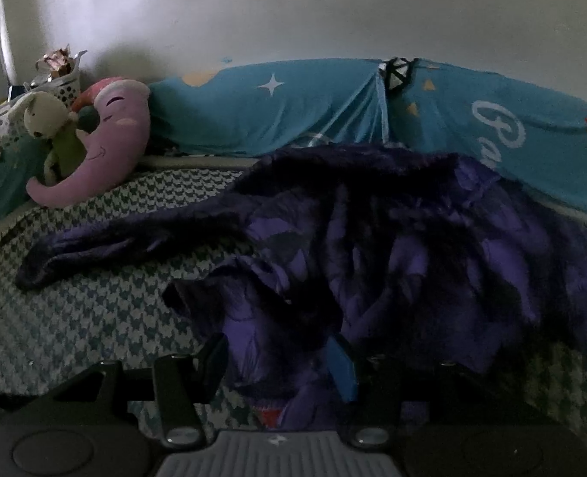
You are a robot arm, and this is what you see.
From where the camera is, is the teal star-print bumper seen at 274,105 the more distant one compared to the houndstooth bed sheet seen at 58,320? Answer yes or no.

Yes.

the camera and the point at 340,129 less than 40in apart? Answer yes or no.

Yes.

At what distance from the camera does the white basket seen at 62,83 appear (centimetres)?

60.1cm.

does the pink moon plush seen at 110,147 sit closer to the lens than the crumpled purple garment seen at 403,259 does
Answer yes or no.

No.

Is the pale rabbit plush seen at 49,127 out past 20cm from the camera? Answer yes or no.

Yes.

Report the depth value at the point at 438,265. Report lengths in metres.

0.256m.

